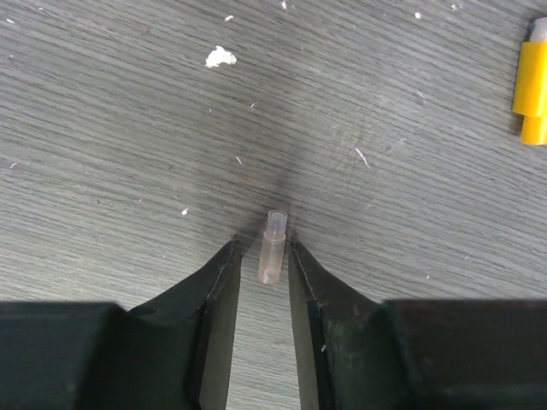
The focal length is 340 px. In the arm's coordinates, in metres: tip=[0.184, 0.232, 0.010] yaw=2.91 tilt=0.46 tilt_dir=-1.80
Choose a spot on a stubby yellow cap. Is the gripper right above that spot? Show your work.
Stubby yellow cap: pixel (531, 87)
Where the gripper would land: (264, 247)
Offset right in the picture ~ 0.092 m
Offset up in the picture ~ 0.068 m
Picture right, in the arm's axes = (cos(yaw), sin(yaw)) = (cos(2.91), sin(2.91)) = (-0.973, 0.230)
Picture up, in the arm's axes = (-sin(yaw), cos(yaw)) = (-0.230, -0.973)
Move = offset right * picture right + offset up * picture up = 0.092 * (-0.973, 0.230) + 0.068 * (-0.230, -0.973) = (-0.105, -0.045) m
New position = tip + move = (0.184, 0.232) + (-0.105, -0.045) = (0.079, 0.187) m
Length of the move = sqrt((-0.105)**2 + (-0.045)**2) = 0.114 m
Lined up (within 0.02 m)? 0.114 >= 0.02, so no
